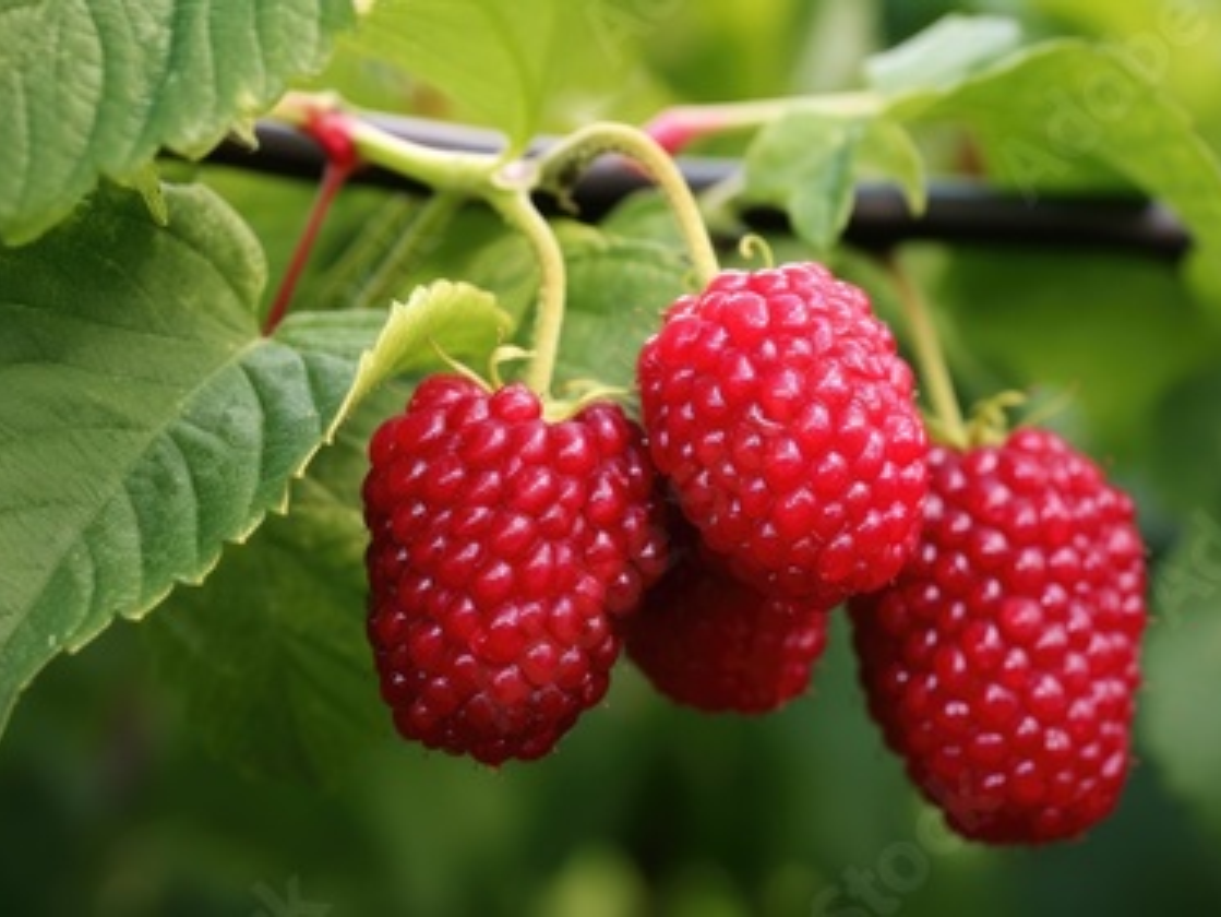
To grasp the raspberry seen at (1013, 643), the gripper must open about two centimetres.
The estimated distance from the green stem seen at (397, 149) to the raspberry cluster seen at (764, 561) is four centimetres.
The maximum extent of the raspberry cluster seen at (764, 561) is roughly four centimetres.
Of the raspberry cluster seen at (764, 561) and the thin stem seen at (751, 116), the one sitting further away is the thin stem.
